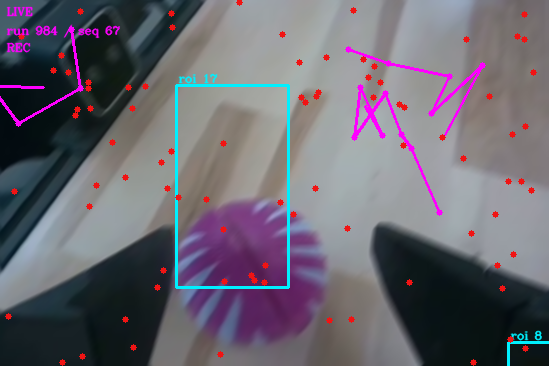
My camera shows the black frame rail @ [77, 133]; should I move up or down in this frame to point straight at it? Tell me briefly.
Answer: Up, as the camera sees it.
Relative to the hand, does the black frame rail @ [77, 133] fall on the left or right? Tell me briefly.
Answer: It's left for the black frame rail @ [77, 133].
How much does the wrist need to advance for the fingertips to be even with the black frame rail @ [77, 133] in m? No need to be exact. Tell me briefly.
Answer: Close to 0.09 meters.
